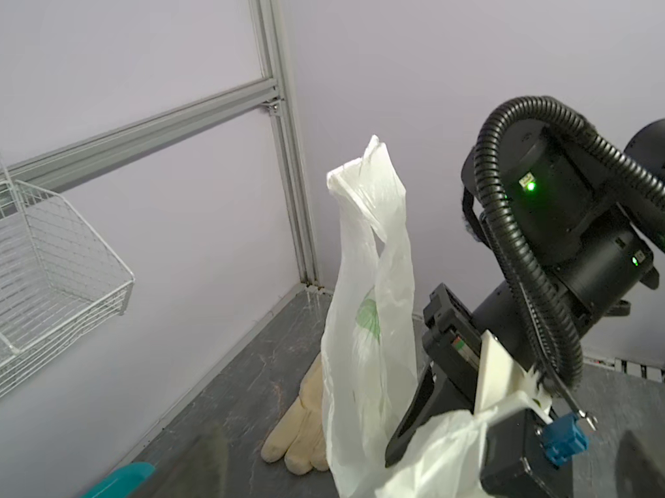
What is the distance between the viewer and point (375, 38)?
0.705 meters

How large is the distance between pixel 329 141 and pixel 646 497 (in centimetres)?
80.6

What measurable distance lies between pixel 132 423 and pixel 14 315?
9.48 inches

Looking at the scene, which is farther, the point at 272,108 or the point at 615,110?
the point at 272,108

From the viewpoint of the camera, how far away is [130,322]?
69.6 centimetres

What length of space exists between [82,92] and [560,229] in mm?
574

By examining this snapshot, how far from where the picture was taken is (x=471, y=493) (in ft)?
0.617

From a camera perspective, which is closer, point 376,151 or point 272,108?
point 376,151

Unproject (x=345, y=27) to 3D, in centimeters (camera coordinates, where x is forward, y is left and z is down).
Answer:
(72.5, -2.5, -35.1)

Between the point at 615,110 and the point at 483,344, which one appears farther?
the point at 615,110

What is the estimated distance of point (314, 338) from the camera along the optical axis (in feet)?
2.744

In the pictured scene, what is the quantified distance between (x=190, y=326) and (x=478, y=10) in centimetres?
65.3

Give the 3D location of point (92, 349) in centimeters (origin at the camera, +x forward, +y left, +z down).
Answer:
(65.9, 30.7, 12.0)

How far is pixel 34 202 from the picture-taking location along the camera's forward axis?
1.787 feet

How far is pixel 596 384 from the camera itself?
63.7 centimetres

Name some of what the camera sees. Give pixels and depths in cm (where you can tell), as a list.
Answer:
- bag [370,353]
- beige glove [300,431]: 66.5 cm

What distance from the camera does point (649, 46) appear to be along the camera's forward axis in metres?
0.506

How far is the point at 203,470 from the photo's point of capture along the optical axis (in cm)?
9.7
